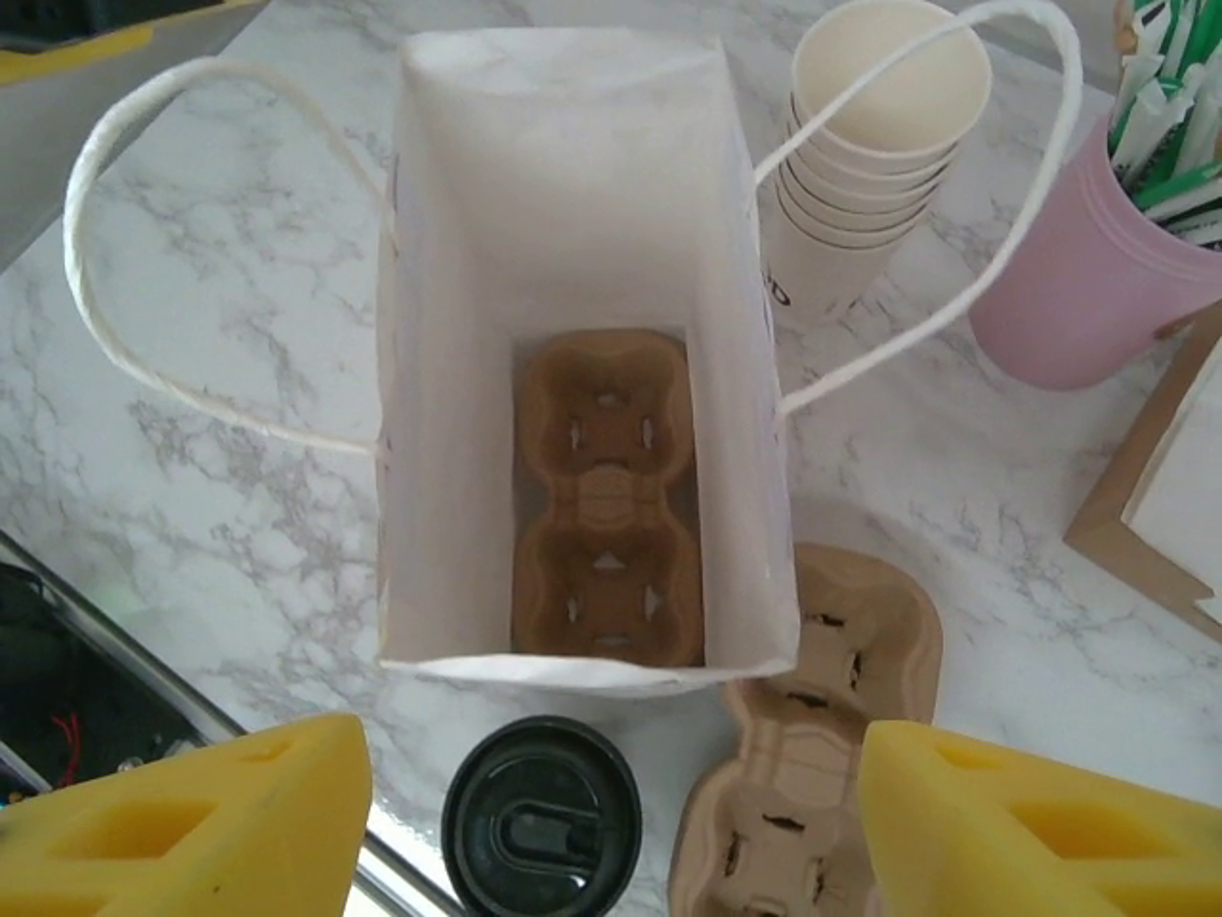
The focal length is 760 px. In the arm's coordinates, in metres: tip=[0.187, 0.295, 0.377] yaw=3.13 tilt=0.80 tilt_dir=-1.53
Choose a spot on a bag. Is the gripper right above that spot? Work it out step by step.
Bag: pixel (573, 230)
Going straight down, the gripper lands at: (648, 738)
Error right in the image ≈ -0.032 m
Error up in the image ≈ 0.222 m
Image right, in the arm's axes = (cos(yaw), sin(yaw)) = (cos(3.13), sin(3.13)) = (-1.000, 0.012)
Image up, in the arm's axes = (-sin(yaw), cos(yaw)) = (-0.012, -1.000)
Move = error right · image right + error up · image up = -0.032 · (-1.000, 0.012) + 0.222 · (-0.012, -1.000) = (0.029, -0.222) m
Target = tip + move = (0.187, 0.295) + (0.029, -0.222) = (0.216, 0.073) m
Length of the move = √(0.029² + (-0.222)²) = 0.224 m
Lined up (within 0.02 m)? 0.224 ≥ 0.02, so no
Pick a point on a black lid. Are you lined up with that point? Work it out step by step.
Black lid: pixel (541, 822)
Going straight down, the gripper lands at: (648, 738)
Error right in the image ≈ -0.045 m
Error up in the image ≈ -0.034 m
Image right, in the arm's axes = (cos(yaw), sin(yaw)) = (cos(3.13), sin(3.13)) = (-1.000, 0.012)
Image up, in the arm's axes = (-sin(yaw), cos(yaw)) = (-0.012, -1.000)
Move = error right · image right + error up · image up = -0.045 · (-1.000, 0.012) + (-0.034) · (-0.012, -1.000) = (0.045, 0.033) m
Target = tip + move = (0.187, 0.295) + (0.045, 0.033) = (0.232, 0.328) m
Length of the move = √(0.045² + 0.033²) = 0.056 m
Lined up (within 0.02 m)? 0.056 ≥ 0.02, so no
